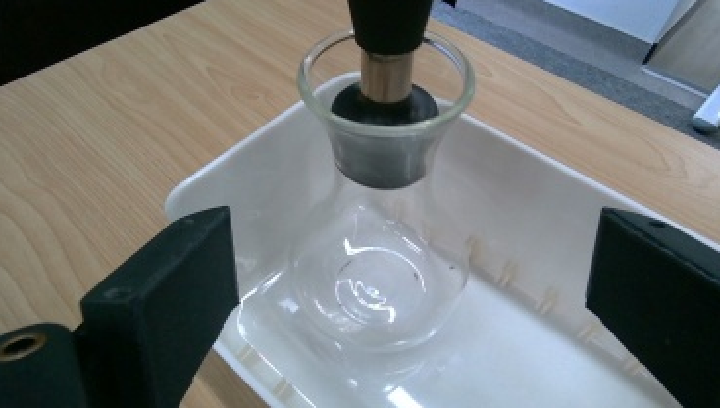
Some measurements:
the black stopper at column 385, row 28 depth estimate	11 cm.
depth of the tray at column 558, row 361	21 cm.
distance from the black stopper at column 385, row 28 to the tray at column 558, row 361	19 cm.
which farther point column 689, row 65 or point column 564, row 224	Point column 689, row 65.
point column 446, row 228 vs point column 12, row 116 closest	Point column 446, row 228.
camera depth of point column 405, row 385	21 cm.
depth at point column 462, row 354	22 cm.
